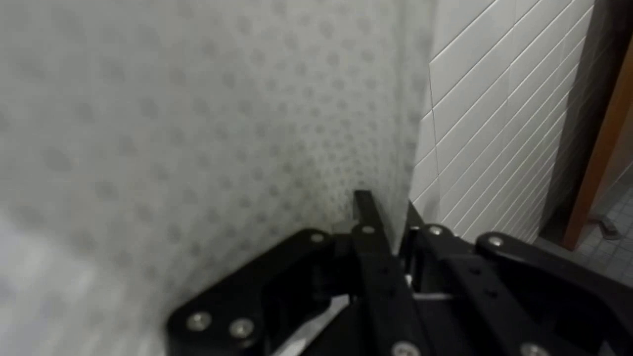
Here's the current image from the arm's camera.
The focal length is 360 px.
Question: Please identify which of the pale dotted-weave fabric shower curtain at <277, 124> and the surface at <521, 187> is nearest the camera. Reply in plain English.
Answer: It looks like the pale dotted-weave fabric shower curtain at <277, 124> is nearer.

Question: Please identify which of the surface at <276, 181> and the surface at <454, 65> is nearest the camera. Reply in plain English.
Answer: It looks like the surface at <276, 181> is nearer.

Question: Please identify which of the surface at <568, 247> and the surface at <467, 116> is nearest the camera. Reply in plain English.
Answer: It looks like the surface at <467, 116> is nearer.

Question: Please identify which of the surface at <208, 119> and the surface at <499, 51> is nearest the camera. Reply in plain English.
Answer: It looks like the surface at <208, 119> is nearer.

